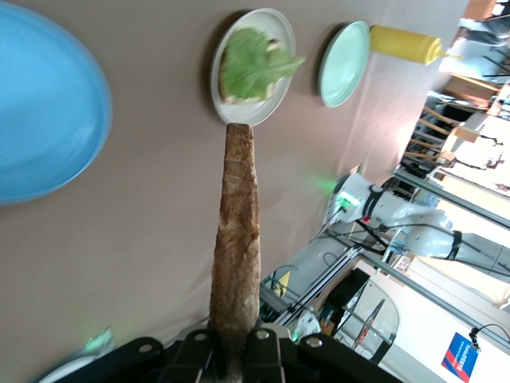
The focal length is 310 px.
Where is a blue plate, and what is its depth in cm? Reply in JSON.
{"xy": [56, 103], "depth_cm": 34.6}
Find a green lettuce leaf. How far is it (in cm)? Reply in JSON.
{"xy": [252, 67], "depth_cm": 50.7}
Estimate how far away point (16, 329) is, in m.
0.455
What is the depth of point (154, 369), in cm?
10.6
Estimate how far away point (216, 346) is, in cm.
12.1
